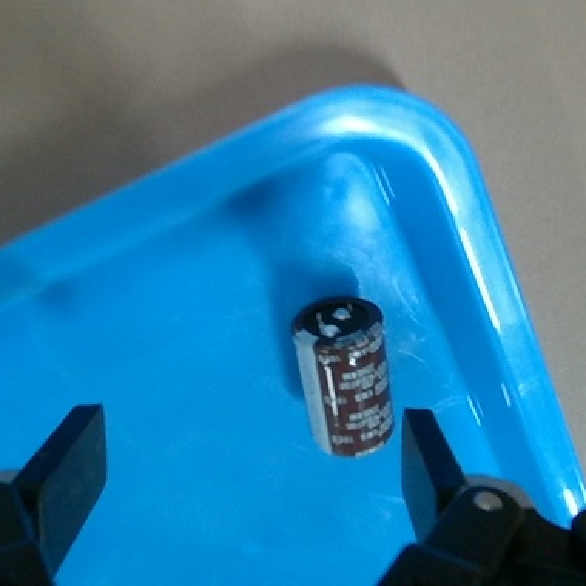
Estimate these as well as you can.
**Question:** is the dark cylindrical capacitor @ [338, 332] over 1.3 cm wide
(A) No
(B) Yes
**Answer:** B

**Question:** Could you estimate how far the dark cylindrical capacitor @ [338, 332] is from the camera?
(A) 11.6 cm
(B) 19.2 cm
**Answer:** B

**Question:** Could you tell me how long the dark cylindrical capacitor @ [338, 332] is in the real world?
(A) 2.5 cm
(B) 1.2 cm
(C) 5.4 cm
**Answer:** C

